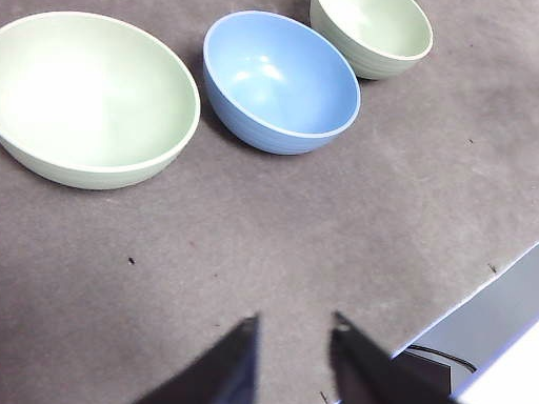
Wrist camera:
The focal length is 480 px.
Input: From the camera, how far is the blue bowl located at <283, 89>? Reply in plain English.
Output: Measured from the camera, the blue bowl located at <283, 89> is 44.7 centimeters away.
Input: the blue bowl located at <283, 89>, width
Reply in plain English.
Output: For the blue bowl located at <283, 89>, the width is 13.4 centimeters.
